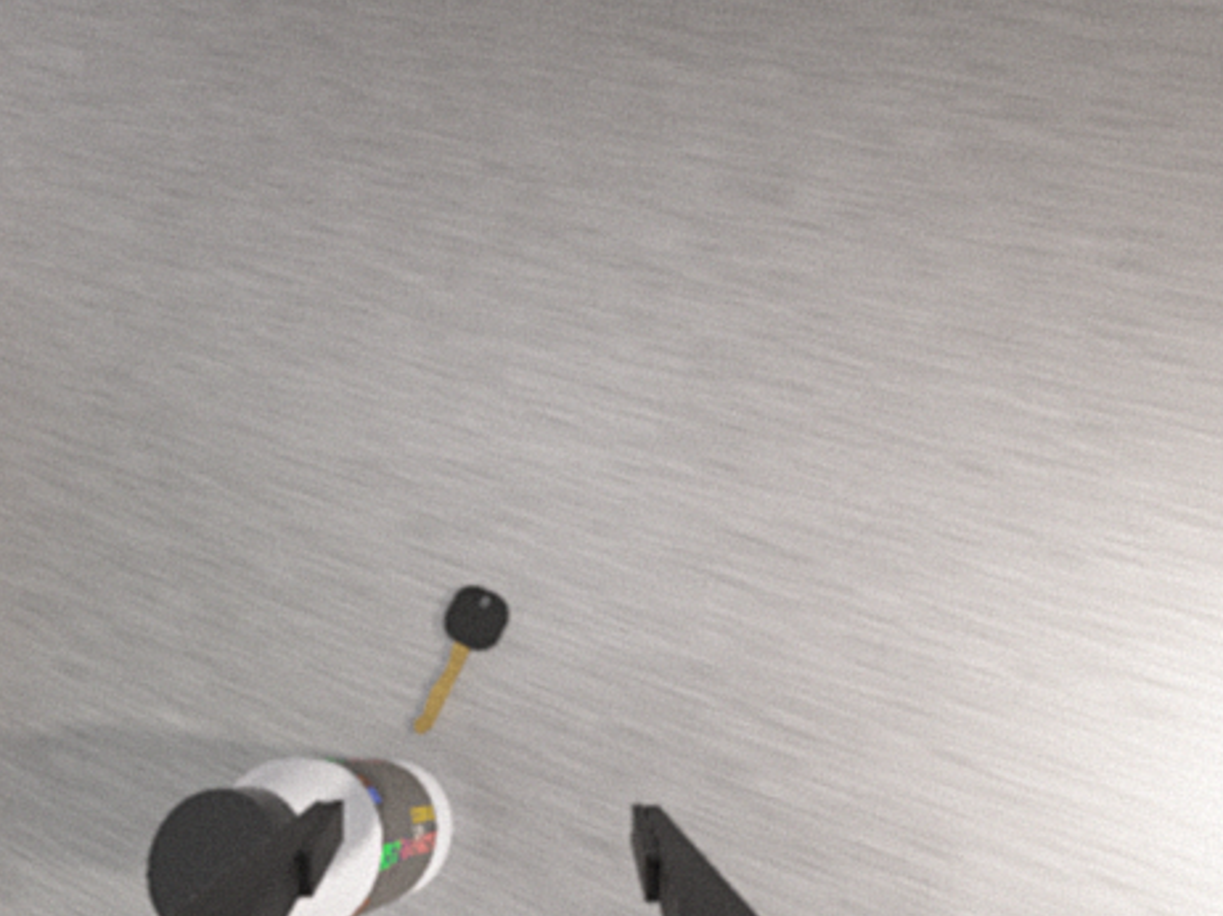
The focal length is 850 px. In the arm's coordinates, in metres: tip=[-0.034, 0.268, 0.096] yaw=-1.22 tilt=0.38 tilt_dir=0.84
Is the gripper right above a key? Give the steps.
Key: at (467, 636)
Going straight down, the gripper lands at: (569, 799)
Error right in the picture ≈ -0.035 m
Error up in the picture ≈ 0.051 m
Picture right, in the arm's axes = (cos(yaw), sin(yaw)) = (cos(-1.22), sin(-1.22)) = (0.344, -0.939)
Picture up, in the arm's axes = (-sin(yaw), cos(yaw)) = (0.939, 0.344)
Move = error right × picture right + error up × picture up = -0.035 × (0.344, -0.939) + 0.051 × (0.939, 0.344) = (0.036, 0.050) m
Goal = tip + move = (-0.034, 0.268) + (0.036, 0.050) = (0.002, 0.318) m
Length of the move = √(0.036² + 0.050²) = 0.062 m
Lined up (within 0.02 m)? 0.062 ≥ 0.02, so no
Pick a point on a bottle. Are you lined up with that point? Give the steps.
Bottle: at (366, 867)
Going straight down, the gripper lands at: (569, 799)
Error right in the picture ≈ -0.039 m
Error up in the picture ≈ -0.013 m
Picture right, in the arm's axes = (cos(yaw), sin(yaw)) = (cos(-1.22), sin(-1.22)) = (0.344, -0.939)
Picture up, in the arm's axes = (-sin(yaw), cos(yaw)) = (0.939, 0.344)
Move = error right × picture right + error up × picture up = -0.039 × (0.344, -0.939) + (-0.013) × (0.939, 0.344) = (-0.026, 0.032) m
Goal = tip + move = (-0.034, 0.268) + (-0.026, 0.032) = (-0.060, 0.300) m
Length of the move = √((-0.026)² + 0.032²) = 0.041 m
Lined up (within 0.02 m)? 0.041 ≥ 0.02, so no
